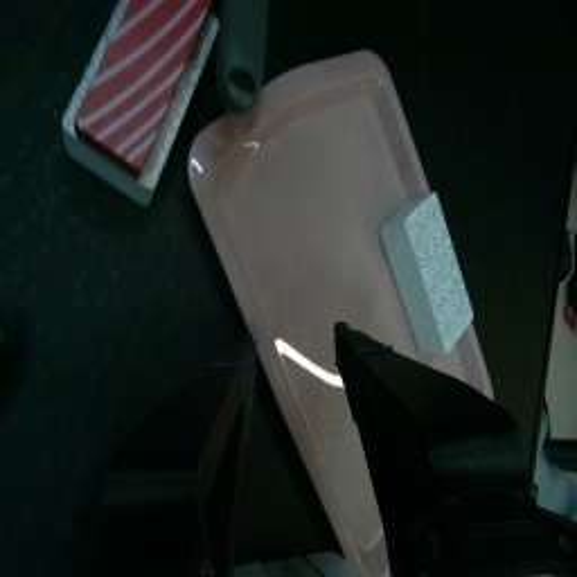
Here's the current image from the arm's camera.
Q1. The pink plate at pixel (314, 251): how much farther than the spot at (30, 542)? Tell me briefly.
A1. 73 mm more distance.

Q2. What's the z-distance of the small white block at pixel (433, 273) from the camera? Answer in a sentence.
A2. That's 229 mm.

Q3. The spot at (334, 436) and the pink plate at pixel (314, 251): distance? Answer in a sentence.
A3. It comes to 84 mm.

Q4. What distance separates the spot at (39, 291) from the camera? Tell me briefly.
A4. Around 150 mm.

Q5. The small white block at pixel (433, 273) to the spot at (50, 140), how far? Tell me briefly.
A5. Estimated: 217 mm.

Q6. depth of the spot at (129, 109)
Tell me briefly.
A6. Estimated at 148 mm.

